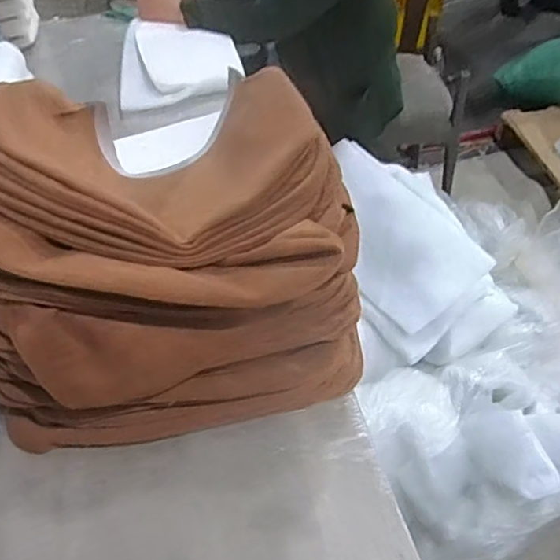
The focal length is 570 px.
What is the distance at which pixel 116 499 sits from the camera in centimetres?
70.0

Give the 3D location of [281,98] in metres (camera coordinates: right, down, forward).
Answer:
(0.001, -0.208, 0.691)

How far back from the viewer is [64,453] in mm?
755

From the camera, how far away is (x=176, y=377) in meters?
0.660

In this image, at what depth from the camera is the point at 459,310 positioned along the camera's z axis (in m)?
1.317

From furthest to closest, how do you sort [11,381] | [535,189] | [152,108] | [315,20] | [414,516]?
[535,189], [315,20], [152,108], [414,516], [11,381]

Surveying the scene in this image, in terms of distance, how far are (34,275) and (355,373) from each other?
0.468 m

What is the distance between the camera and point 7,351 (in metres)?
0.660

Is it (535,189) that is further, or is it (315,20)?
(535,189)

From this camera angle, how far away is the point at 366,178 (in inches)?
56.78

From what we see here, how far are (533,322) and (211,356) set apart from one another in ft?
3.317

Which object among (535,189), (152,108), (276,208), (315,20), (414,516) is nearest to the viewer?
(276,208)

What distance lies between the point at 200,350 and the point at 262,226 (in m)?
0.162

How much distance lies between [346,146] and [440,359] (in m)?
0.590

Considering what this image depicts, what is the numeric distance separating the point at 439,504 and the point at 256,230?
776 millimetres

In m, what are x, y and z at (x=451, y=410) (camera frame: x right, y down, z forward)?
(0.349, 0.268, 1.151)

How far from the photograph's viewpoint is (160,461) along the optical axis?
740mm

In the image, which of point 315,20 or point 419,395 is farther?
point 315,20

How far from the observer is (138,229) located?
0.619 metres

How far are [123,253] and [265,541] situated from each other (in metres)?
0.375

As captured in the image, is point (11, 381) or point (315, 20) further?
point (315, 20)

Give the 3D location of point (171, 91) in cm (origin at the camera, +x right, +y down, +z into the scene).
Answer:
(-24.7, -41.8, 133.6)

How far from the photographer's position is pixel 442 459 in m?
1.119
